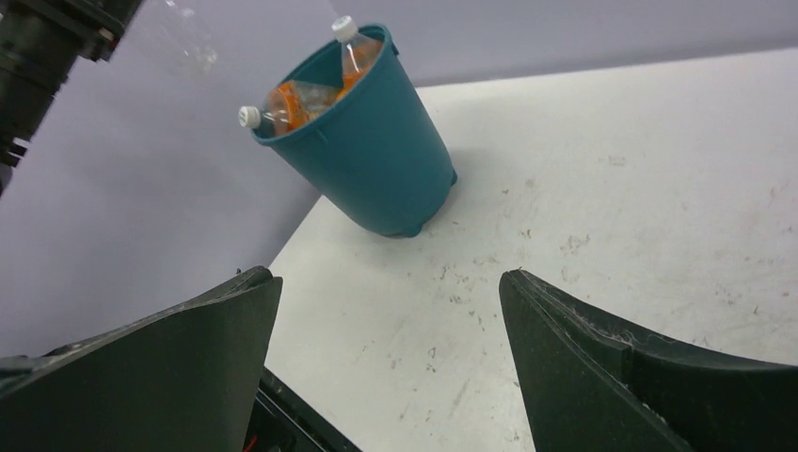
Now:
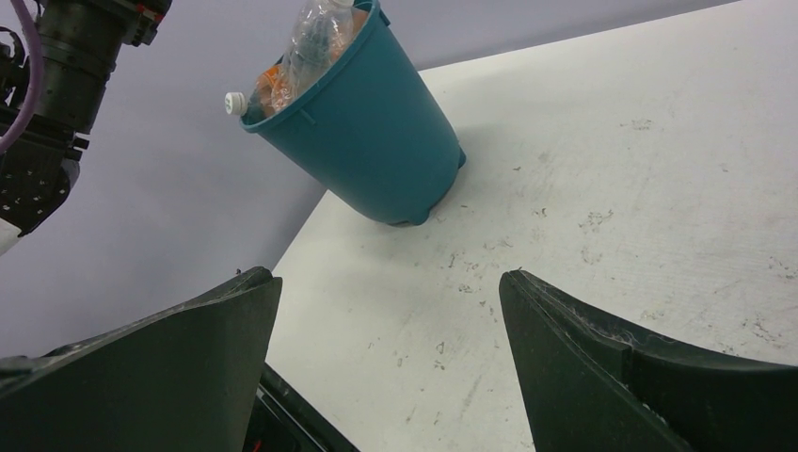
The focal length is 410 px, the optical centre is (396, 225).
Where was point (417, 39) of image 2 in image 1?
[414, 59]
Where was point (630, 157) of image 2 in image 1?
[606, 190]
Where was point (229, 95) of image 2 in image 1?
[244, 109]
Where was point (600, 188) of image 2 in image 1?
[579, 215]
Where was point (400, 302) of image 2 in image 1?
[393, 309]
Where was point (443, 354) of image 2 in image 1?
[435, 358]
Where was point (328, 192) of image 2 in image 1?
[323, 201]
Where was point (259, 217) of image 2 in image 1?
[253, 220]
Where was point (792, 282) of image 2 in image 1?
[732, 306]
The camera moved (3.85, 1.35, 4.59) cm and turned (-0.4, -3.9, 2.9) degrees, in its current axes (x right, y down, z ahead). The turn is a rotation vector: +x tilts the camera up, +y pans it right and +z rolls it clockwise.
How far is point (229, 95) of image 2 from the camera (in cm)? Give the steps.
In image 1: (244, 109)
Lens distortion: small
With the camera's turn undone = (244, 109) rotated by (0.4, 3.9, -2.9) degrees = (269, 116)
Shift in x = 269 − 229 = 40 px
Pixels from centre = 269 − 396 = -127 px
Depth = (focal length × move right − pixels from centre × move ahead) ÷ shift = (410 × 3.85 − (-127) × 4.59) ÷ 40 = (1578.5 − (-582.93)) ÷ 40 = 2161.43 ÷ 40 = 54.0 cm
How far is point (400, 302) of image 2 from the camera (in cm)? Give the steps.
In image 1: (393, 309)
Lens distortion: small
With the camera's turn undone = (393, 309) rotated by (0.4, 3.9, -2.9) degrees = (425, 306)
Shift in x = 425 − 400 = 25 px
Pixels from centre = 425 − 396 = 29 px
Depth = (focal length × move right − pixels from centre × move ahead) ÷ shift = (410 × 3.85 − 29 × 4.59) ÷ 25 = (1578.5 − 133.11) ÷ 25 = 1445.39 ÷ 25 = 57.8 cm
